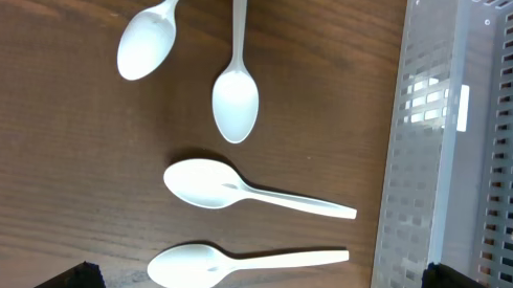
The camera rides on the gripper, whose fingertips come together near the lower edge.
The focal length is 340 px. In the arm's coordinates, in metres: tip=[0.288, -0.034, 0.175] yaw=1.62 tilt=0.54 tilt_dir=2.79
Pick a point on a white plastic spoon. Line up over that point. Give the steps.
White plastic spoon: pixel (148, 37)
Where the gripper would land: (206, 211)
Error right in the image ≈ -0.047 m
Error up in the image ≈ 0.135 m
Image right, in the arm's axes = (cos(yaw), sin(yaw)) = (cos(1.62), sin(1.62)) = (-0.049, 0.999)
Image up, in the arm's axes = (-sin(yaw), cos(yaw)) = (-0.999, -0.049)
Move = error right * image right + error up * image up = -0.047 * (-0.049, 0.999) + 0.135 * (-0.999, -0.049) = (-0.133, -0.054) m
Target = tip + move = (0.288, -0.034) + (-0.133, -0.054) = (0.155, -0.088) m
Distance to move = sqrt((-0.133)^2 + (-0.054)^2) = 0.144 m
Lined up already (within 0.02 m)? 0.144 >= 0.02, so no
